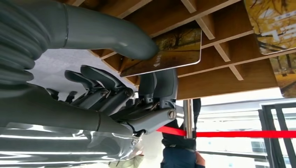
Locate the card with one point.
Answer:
(167, 49)

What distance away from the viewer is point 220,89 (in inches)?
6.79

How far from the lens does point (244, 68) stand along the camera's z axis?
6.40 inches
